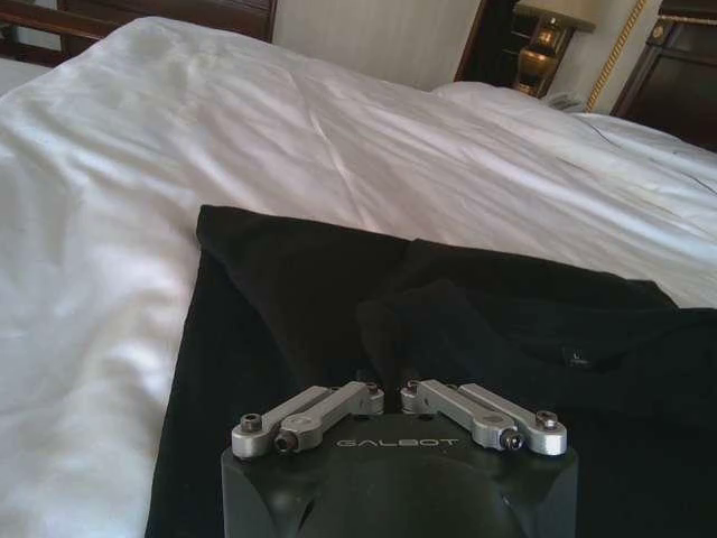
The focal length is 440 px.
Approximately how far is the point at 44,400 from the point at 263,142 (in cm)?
45.3

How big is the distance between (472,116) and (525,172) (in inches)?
21.60

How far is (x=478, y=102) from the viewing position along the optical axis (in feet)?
4.93

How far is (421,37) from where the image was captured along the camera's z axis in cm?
343.1

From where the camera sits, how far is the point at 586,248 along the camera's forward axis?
0.62 metres

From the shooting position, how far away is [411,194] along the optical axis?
0.59m

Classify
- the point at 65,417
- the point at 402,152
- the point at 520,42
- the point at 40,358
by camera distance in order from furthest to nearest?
the point at 520,42 → the point at 402,152 → the point at 40,358 → the point at 65,417

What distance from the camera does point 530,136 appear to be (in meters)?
1.23

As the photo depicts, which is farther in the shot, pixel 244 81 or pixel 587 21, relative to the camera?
pixel 587 21

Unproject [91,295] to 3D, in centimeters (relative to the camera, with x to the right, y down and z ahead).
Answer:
(-16.9, 1.2, 27.5)

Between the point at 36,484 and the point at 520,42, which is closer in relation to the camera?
the point at 36,484

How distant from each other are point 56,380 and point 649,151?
1.31 metres

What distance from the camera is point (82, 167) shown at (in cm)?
39.6

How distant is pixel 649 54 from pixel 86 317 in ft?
8.27

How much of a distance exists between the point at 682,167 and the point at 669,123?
1.18 m

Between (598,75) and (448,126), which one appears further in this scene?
(598,75)

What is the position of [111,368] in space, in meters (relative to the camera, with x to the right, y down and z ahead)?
(-0.132, 0.049, 0.232)

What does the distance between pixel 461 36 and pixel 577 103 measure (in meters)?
1.66

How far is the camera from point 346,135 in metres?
0.74

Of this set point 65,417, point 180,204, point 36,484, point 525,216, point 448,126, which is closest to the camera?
point 36,484

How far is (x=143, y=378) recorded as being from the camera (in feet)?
0.75

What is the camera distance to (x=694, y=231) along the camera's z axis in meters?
0.78

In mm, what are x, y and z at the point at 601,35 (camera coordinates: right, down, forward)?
(1266, -1268, 2313)
